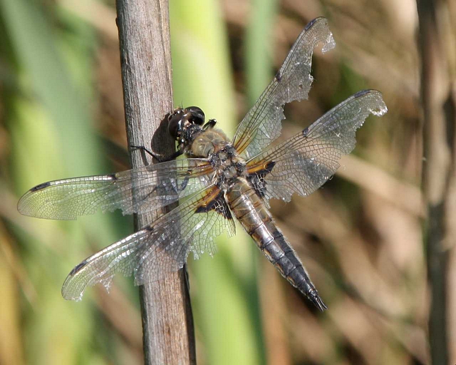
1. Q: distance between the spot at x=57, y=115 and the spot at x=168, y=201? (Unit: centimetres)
The distance is about 3 centimetres.
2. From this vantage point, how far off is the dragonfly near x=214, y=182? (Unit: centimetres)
About 14 centimetres.
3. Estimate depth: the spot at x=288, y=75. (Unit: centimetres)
15 centimetres.
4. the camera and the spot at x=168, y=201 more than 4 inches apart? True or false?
true
